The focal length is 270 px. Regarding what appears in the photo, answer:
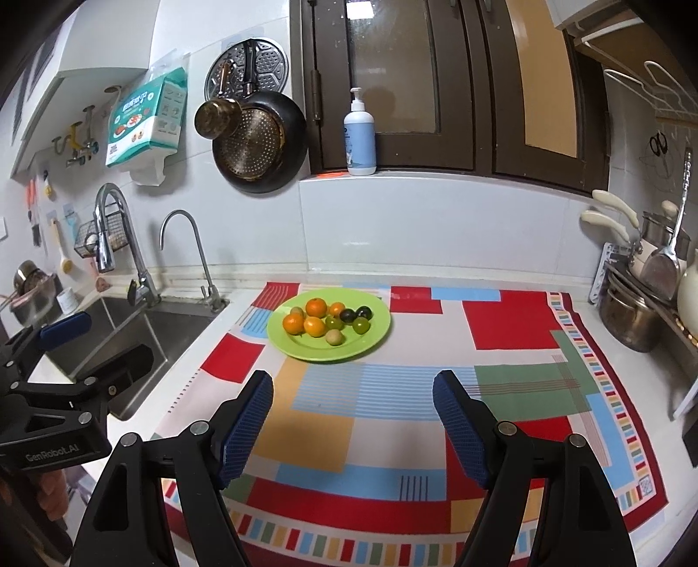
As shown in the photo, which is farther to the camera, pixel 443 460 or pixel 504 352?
pixel 504 352

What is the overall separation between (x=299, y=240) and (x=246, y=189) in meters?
0.164

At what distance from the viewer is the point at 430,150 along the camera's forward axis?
0.482m

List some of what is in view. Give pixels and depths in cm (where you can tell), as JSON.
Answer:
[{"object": "colourful patterned mat", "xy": [393, 428], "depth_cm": 29.2}, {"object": "rack", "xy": [646, 297]}, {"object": "steel sink", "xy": [130, 341]}, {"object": "green plate", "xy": [351, 344], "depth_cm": 41.3}]

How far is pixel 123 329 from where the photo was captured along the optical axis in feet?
1.722

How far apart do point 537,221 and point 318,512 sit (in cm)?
61.1

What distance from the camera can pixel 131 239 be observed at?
0.527 meters

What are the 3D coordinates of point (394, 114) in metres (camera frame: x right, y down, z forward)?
(0.089, -0.398, 0.473)

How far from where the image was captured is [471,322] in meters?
0.459

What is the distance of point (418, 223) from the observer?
50.6 cm

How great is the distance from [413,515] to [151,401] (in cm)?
40.1

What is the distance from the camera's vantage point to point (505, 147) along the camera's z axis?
43.8 centimetres

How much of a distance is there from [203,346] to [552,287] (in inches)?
29.29

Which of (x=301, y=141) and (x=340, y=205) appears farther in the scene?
(x=340, y=205)

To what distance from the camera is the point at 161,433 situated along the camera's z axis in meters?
0.262

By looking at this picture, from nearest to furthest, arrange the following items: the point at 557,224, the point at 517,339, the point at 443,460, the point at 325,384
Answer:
the point at 443,460
the point at 325,384
the point at 517,339
the point at 557,224

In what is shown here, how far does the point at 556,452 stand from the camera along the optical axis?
58mm

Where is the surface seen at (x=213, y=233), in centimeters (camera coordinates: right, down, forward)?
(-34.6, -16.4, 59.2)
